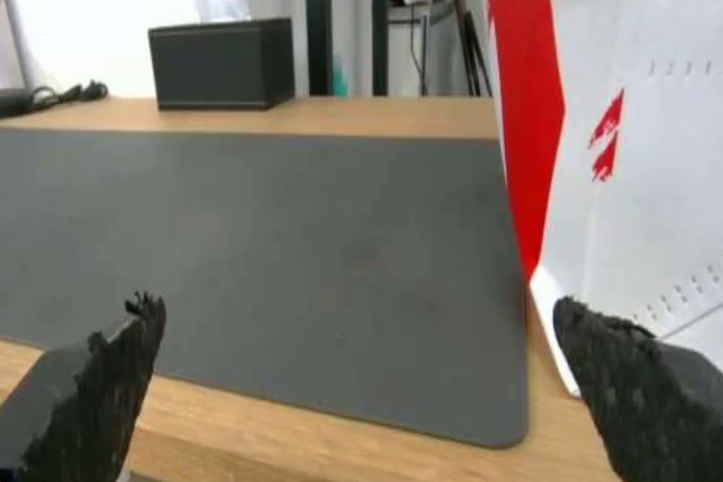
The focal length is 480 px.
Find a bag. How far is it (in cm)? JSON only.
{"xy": [691, 160], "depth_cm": 16.0}
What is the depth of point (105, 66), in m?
0.96
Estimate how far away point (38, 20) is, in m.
0.99
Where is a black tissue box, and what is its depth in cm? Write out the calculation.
Position in the image: (222, 50)
Opposite edges: (153, 70), (292, 62)
Size in pixels = √((292 − 153)² + (70 − 62)²) = 139 px
Real size ≈ 22.9 cm
Depth = focal length × real size / size in pixels = 480 × 22.9 / 139 = 79.1 cm
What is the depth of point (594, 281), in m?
0.18
